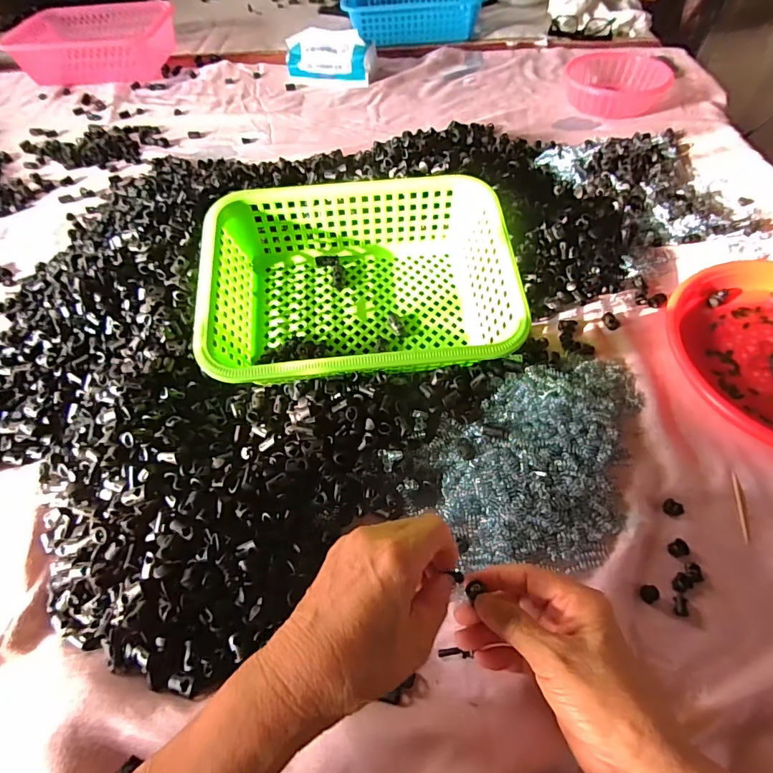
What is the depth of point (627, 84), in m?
0.757
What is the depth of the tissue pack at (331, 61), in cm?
84.1
